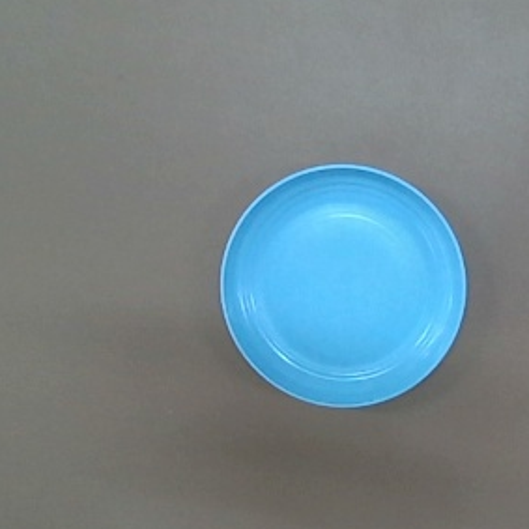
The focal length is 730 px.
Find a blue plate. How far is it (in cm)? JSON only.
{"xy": [341, 285], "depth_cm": 60.0}
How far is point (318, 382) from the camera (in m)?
0.607
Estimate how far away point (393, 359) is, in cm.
60.6
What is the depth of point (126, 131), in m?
0.586
